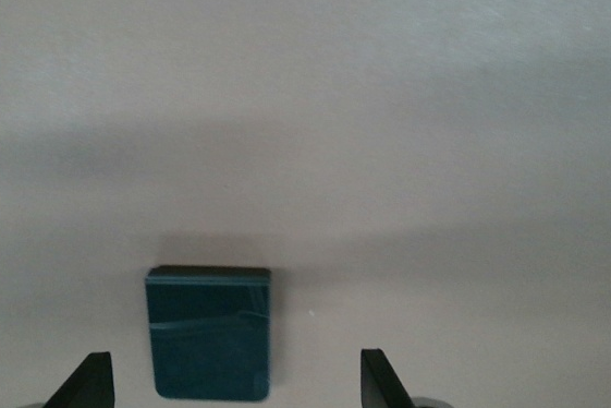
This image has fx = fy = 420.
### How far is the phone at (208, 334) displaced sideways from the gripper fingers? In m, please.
Roughly 0.021 m left.

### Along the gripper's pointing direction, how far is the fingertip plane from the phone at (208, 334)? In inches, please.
Still 2.9 in.

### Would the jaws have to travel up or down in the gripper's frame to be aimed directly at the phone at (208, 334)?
You'd move down.

